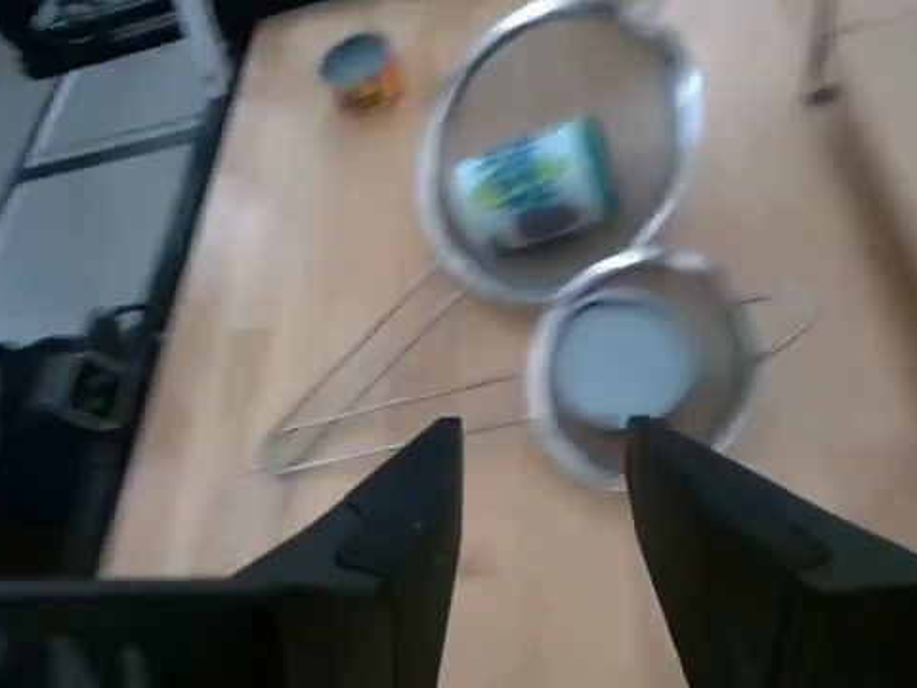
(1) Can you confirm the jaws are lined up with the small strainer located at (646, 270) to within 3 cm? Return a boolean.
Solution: false
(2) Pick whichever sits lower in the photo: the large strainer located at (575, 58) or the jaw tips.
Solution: the jaw tips
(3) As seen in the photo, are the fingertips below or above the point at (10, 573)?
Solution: above
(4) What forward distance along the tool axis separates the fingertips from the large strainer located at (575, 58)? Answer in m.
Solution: 0.306
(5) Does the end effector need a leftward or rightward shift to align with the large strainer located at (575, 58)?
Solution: right
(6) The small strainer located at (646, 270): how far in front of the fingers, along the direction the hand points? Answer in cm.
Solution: 20.4
